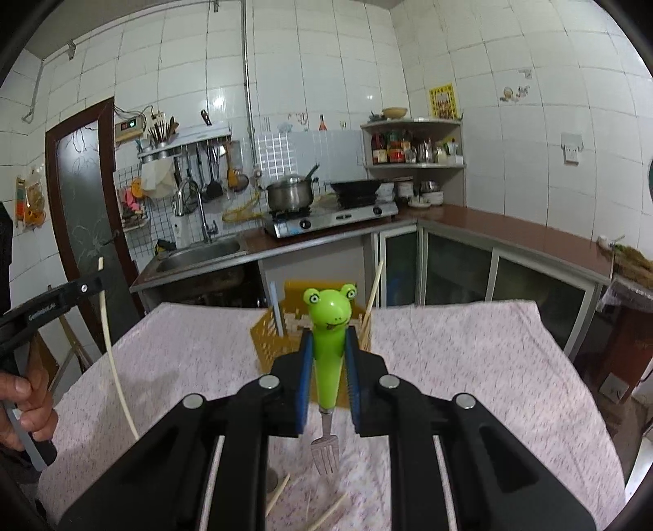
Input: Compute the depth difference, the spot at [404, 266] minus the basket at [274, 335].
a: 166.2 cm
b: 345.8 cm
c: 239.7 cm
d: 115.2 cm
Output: d
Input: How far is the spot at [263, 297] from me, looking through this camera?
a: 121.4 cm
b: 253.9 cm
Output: a
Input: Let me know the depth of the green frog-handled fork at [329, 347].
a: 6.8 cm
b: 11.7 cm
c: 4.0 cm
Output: b
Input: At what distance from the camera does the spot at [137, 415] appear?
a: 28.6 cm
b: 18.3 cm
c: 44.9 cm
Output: a
